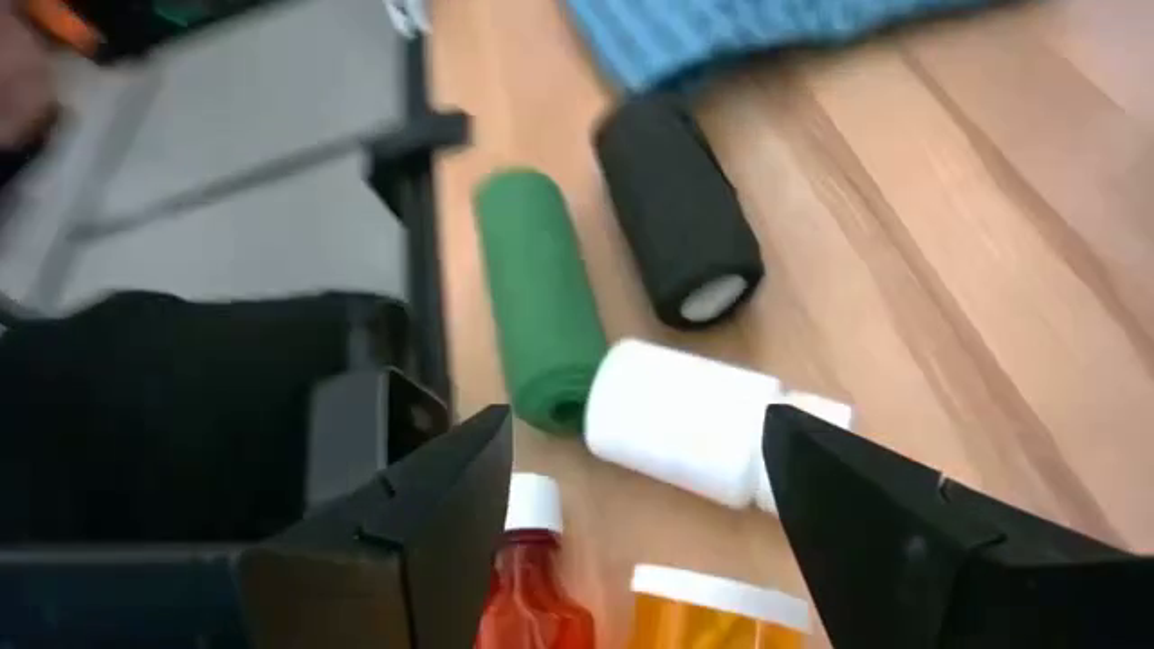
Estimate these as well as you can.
- If the orange bottle seen at (709, 610) tows the red bottle seen at (529, 577) behind it, which way is the pair heading in the image, right or left?
- right
- Along the camera's left-right direction, which way would the red bottle seen at (529, 577) have to move to get closer to the orange bottle seen at (709, 610): right or left?
- right
